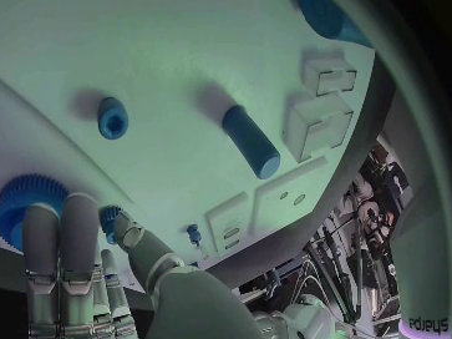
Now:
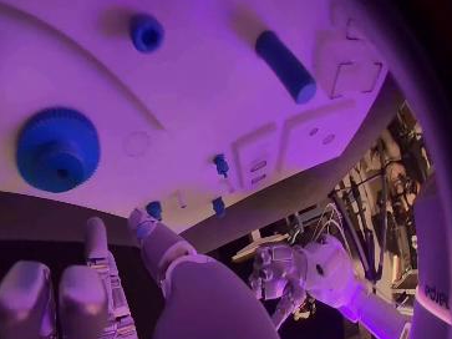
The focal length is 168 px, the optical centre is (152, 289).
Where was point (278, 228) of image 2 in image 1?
[256, 284]
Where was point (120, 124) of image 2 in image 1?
[93, 196]
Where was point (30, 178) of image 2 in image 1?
[8, 238]
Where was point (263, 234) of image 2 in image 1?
[242, 291]
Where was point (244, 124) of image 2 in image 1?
[215, 195]
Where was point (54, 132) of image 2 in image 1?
[29, 201]
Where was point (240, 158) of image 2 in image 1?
[213, 227]
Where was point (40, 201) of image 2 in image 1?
[18, 257]
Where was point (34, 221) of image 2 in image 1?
[12, 273]
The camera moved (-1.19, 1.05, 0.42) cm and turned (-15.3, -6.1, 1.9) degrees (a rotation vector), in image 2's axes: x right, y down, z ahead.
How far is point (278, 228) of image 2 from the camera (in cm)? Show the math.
Same point in image 1: (256, 284)
Lens distortion: too large to triangulate
Depth: about 132.5 cm
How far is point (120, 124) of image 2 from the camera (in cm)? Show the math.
Same point in image 1: (93, 196)
Lens distortion: too large to triangulate
Depth: about 9.6 cm
